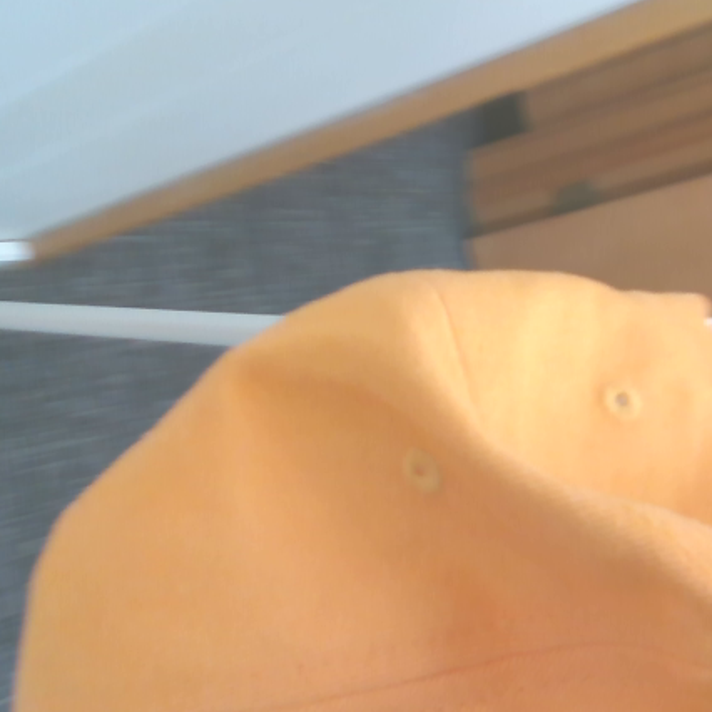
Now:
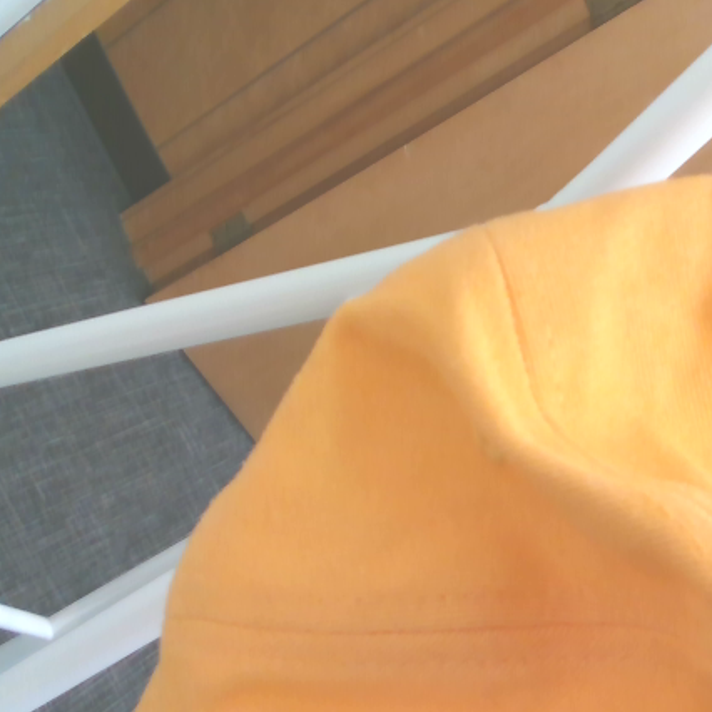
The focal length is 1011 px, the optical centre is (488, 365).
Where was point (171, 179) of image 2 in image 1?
[531, 130]
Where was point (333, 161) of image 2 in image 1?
[708, 150]
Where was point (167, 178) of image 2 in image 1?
[529, 127]
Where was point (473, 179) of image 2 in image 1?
out of view
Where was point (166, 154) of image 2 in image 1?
[531, 103]
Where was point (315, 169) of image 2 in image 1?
[685, 154]
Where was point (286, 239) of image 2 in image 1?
[635, 217]
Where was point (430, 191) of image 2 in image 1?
out of view
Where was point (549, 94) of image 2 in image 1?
out of view
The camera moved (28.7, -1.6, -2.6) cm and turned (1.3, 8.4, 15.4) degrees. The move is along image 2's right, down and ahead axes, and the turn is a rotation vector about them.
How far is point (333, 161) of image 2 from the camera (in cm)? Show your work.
Same point in image 1: (708, 150)
Lens distortion: small
Without the rotation = (708, 150) rotated by (-1.3, -8.4, -15.4) degrees = (497, 147)
Shift in x = 497 - 333 = 164 px
Pixels from centre = 497 - 488 = 9 px
Depth = (focal length · move right - pixels from centre · move ahead) / shift = (1011 · 28.7 - 9 · (-2.6)) / 164 = (29015.7 - (-23.4)) / 164 = 29039.1 / 164 = 177.1 cm
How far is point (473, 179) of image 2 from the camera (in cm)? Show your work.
Same point in image 1: out of view, so can't triangulate
Depth ≈ 163.8 cm
